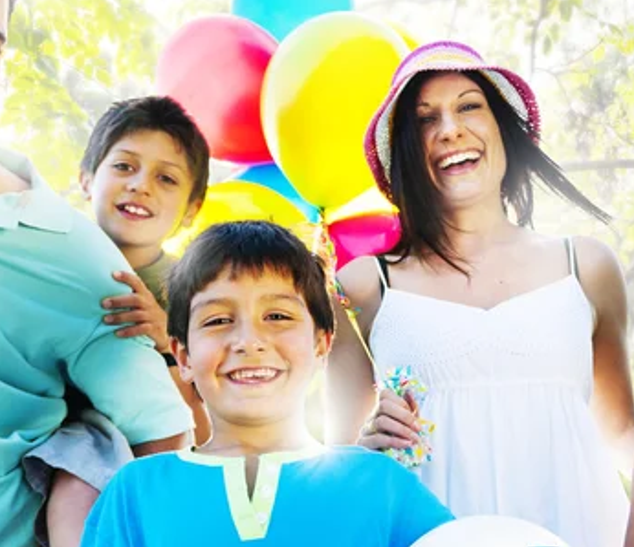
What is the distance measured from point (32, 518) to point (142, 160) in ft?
4.02

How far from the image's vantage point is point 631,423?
2.58 metres

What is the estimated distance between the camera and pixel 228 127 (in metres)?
3.42

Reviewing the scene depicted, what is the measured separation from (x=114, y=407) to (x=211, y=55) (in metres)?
1.46

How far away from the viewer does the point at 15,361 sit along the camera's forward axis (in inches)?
90.7

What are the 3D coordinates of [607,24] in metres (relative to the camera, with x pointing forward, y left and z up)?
(6.65, -1.88, 1.61)

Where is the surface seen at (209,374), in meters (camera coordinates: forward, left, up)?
(1.92, 0.20, -0.19)

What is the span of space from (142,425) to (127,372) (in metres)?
0.13

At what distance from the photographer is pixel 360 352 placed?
2.58m

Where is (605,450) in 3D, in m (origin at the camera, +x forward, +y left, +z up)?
(2.38, -0.69, -0.42)

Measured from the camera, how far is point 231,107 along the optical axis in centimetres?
340

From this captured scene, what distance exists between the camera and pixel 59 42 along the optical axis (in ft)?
18.9

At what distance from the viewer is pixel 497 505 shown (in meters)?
2.29

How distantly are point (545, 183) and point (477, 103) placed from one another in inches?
13.0

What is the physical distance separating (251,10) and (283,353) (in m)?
2.21

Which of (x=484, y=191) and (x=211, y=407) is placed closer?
(x=211, y=407)

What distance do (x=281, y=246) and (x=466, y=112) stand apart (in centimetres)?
80

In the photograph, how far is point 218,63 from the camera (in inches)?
133

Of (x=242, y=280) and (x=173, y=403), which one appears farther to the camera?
(x=173, y=403)

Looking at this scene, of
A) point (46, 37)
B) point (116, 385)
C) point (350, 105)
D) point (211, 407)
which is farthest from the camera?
point (46, 37)

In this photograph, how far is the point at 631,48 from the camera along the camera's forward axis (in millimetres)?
6885

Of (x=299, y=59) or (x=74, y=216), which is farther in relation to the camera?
(x=299, y=59)

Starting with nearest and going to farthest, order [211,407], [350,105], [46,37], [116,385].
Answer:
1. [211,407]
2. [116,385]
3. [350,105]
4. [46,37]
